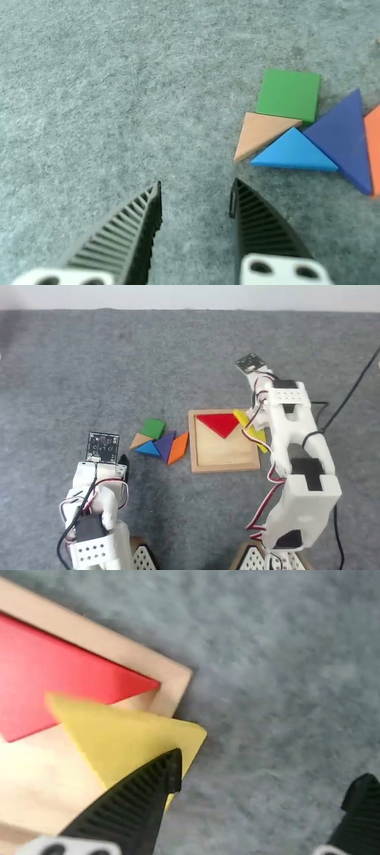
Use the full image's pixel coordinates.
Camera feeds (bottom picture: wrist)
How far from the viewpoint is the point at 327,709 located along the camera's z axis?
131 mm

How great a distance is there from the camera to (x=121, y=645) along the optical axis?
10.9 cm

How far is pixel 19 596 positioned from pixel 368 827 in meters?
0.141

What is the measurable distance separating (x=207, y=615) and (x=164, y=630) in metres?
0.019

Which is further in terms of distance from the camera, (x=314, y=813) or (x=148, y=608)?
(x=314, y=813)

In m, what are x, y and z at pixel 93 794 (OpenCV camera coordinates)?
(-0.049, 0.041, 0.138)

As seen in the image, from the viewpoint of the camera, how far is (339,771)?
14.2 cm

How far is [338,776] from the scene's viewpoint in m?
0.143

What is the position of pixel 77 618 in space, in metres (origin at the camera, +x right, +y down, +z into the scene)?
(-0.043, -0.036, 0.106)

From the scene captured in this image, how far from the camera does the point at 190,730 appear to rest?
0.380ft

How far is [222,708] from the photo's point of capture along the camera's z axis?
12.8 centimetres

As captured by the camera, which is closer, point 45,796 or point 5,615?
point 5,615

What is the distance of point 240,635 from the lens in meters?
0.119

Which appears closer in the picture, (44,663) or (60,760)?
(44,663)

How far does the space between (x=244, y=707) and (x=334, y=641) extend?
0.049m

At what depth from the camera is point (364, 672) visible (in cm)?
12.6

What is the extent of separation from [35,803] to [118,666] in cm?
8.4
